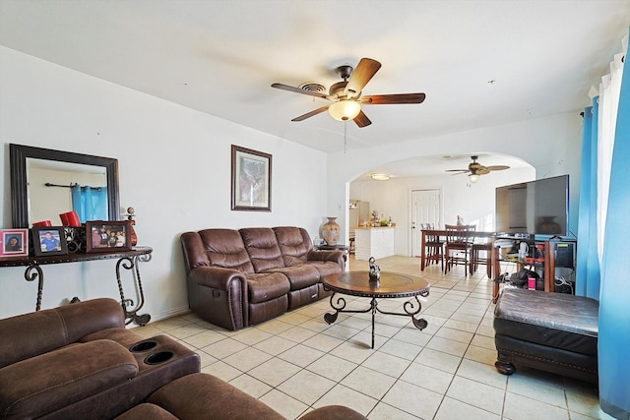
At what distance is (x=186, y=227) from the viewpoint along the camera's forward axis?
3.48 m

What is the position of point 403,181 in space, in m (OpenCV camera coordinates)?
(2.69, -0.87, 8.84)

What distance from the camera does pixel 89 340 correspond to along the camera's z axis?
1564mm

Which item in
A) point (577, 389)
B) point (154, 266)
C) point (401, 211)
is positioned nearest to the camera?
point (577, 389)

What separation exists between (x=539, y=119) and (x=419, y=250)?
17.1 ft

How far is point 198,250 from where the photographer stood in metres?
3.31

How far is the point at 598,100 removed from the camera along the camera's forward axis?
8.89ft

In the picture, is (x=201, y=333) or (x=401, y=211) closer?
(x=201, y=333)

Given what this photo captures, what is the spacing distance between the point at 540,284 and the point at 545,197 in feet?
3.31

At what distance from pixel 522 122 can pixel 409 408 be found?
12.7ft

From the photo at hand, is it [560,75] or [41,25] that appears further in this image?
[560,75]

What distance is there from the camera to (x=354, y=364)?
2.27m

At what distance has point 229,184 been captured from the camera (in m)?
3.97

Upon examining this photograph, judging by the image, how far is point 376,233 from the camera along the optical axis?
25.5 feet

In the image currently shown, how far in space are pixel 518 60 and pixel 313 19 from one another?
1.76 metres

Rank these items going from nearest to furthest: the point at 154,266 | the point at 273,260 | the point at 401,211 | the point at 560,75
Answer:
the point at 560,75 → the point at 154,266 → the point at 273,260 → the point at 401,211

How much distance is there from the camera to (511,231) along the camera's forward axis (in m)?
4.01

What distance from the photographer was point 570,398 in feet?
6.03

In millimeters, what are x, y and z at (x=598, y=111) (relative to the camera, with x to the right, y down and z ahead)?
(2611, -908, 2666)

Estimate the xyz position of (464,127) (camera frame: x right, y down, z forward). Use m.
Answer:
(2.14, -1.18, 4.14)

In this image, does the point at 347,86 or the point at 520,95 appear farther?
the point at 520,95

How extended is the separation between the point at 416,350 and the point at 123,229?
2.84 meters

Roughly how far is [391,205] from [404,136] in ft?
15.3
